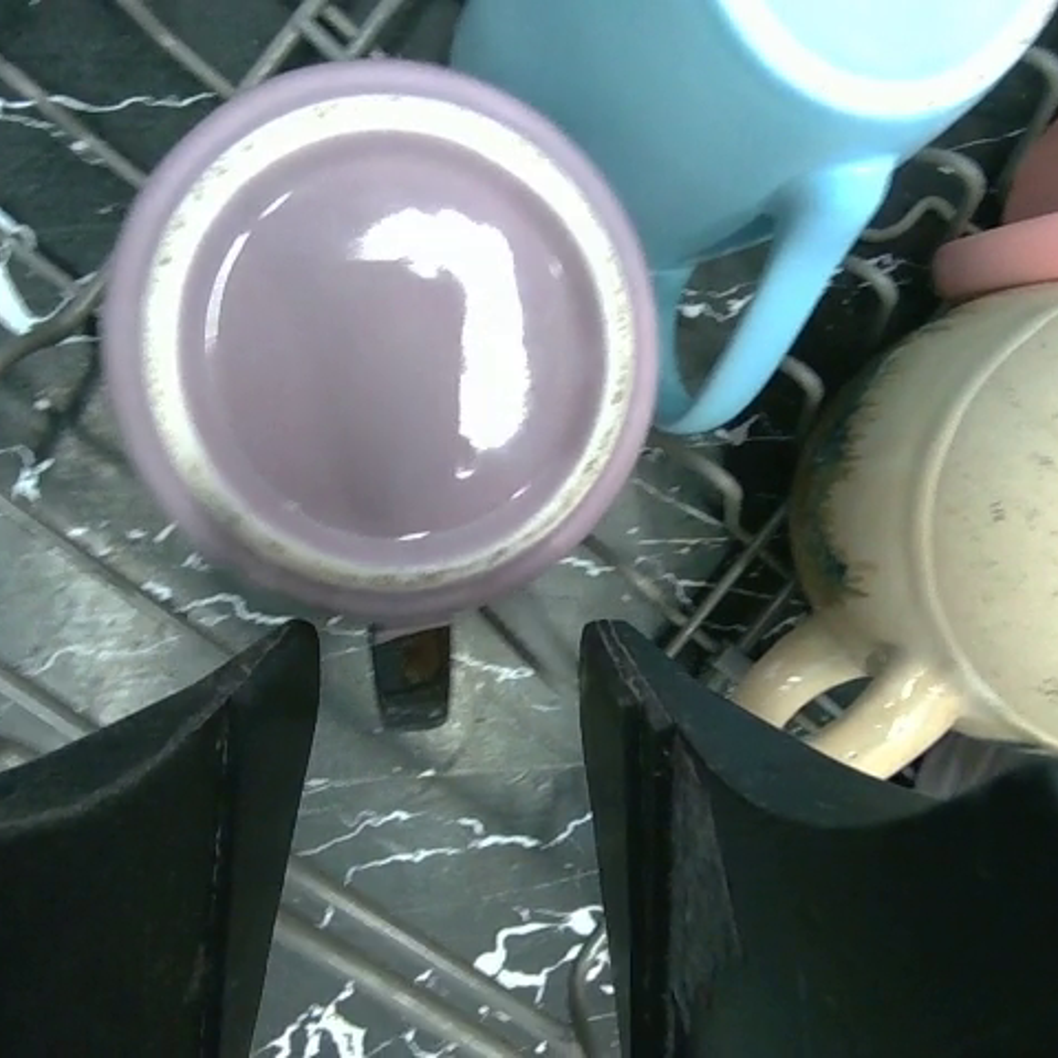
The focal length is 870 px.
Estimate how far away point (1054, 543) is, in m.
0.15
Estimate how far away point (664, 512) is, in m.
0.23
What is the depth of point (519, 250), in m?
0.12
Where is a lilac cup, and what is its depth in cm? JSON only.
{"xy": [375, 331], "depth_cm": 12.4}
